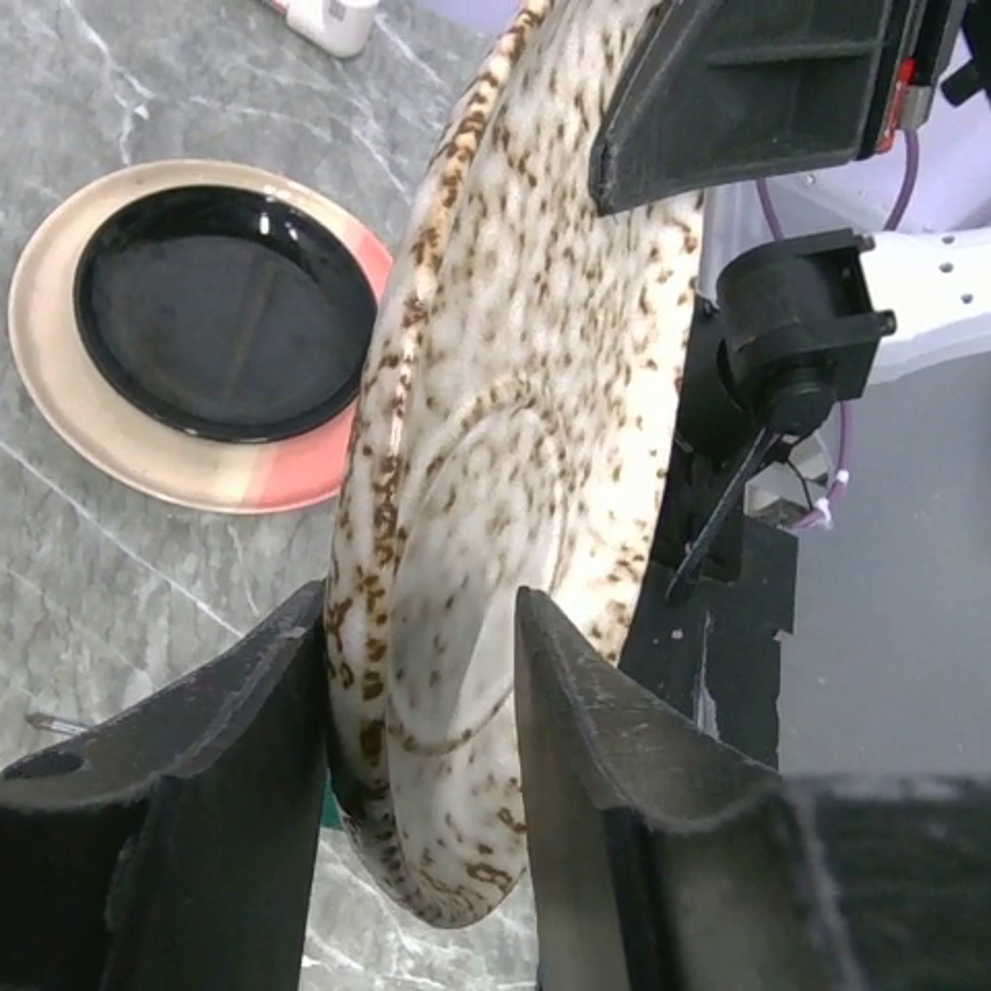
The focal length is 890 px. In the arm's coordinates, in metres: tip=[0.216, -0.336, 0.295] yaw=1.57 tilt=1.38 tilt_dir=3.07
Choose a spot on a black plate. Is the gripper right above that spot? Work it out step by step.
Black plate: at (221, 290)
Where the gripper would land: (429, 605)
Offset right in the picture: about -0.040 m
Offset up in the picture: about 0.253 m
Picture right, in the arm's axes = (cos(yaw), sin(yaw)) = (cos(1.57), sin(1.57)) = (0.001, 1.000)
Picture up, in the arm's axes = (-sin(yaw), cos(yaw)) = (-1.000, 0.001)
Move = offset right * picture right + offset up * picture up = -0.040 * (0.001, 1.000) + 0.253 * (-1.000, 0.001) = (-0.253, -0.040) m
Goal = tip + move = (0.216, -0.336) + (-0.253, -0.040) = (-0.037, -0.376) m
Distance to move = sqrt((-0.253)^2 + (-0.040)^2) = 0.256 m
Lined up (within 0.02 m)? 0.256 >= 0.02, so no
